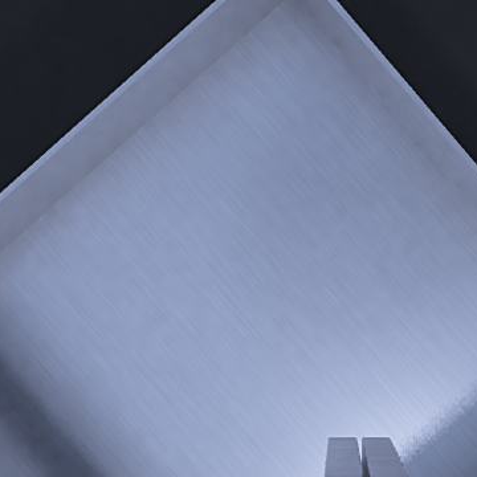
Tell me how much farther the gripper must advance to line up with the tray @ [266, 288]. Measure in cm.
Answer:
~16.0 centimetres.
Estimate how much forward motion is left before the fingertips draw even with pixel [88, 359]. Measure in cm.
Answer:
~16.3 centimetres.
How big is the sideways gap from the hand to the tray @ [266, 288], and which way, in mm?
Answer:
37 millimetres to the left.
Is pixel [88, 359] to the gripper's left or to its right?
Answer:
Left.
